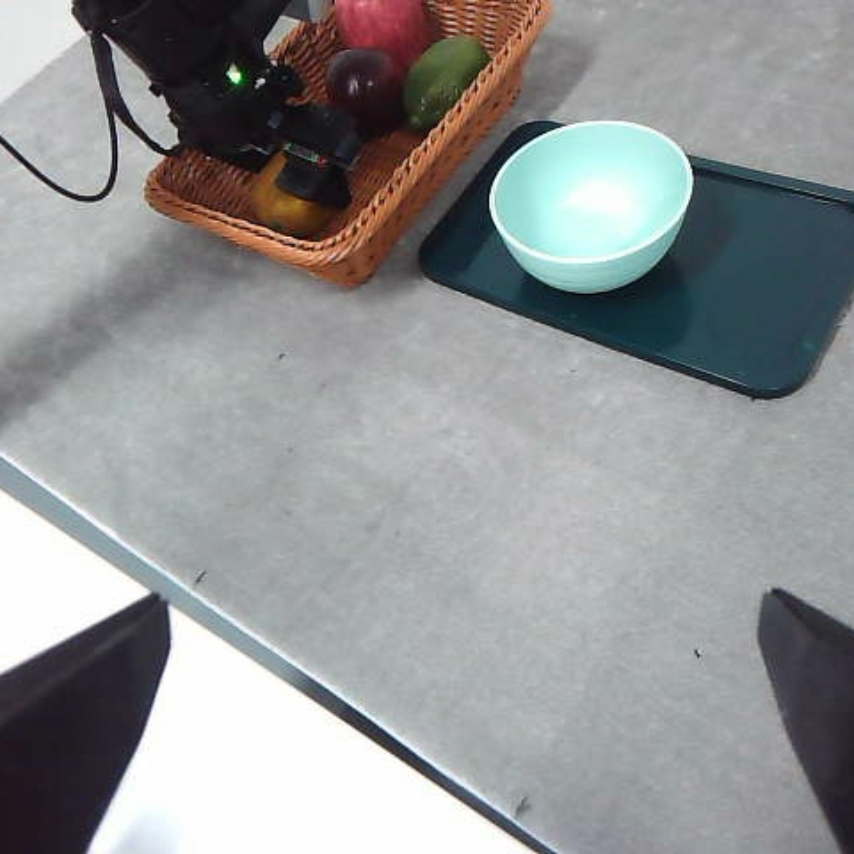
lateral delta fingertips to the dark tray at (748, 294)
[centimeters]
right by 17.2 centimeters
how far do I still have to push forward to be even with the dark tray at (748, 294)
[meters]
0.379 meters
